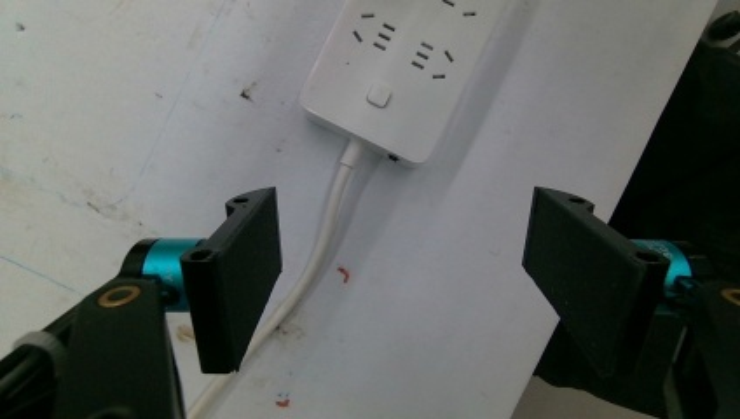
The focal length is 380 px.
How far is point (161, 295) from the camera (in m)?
0.070
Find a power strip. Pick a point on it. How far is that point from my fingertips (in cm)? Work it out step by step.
Where the fingertips would meet: at (402, 234), depth ~ 11.4 cm
Power strip: at (402, 51), depth ~ 22.5 cm
Ahead = object depth - fingertip depth = 22.5 - 11.4 = 11.1 cm
Right of the fingertips ~ 0.9 cm
Down from the fingertips ~ -10.1 cm
Straight-line distance = sqrt(ahead**2 + right**2 + down**2) = sqrt(11.1**2 + 0.9**2 + (-10.1)**2) = 15.0 cm
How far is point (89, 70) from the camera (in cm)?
25.0
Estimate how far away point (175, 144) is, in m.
0.252
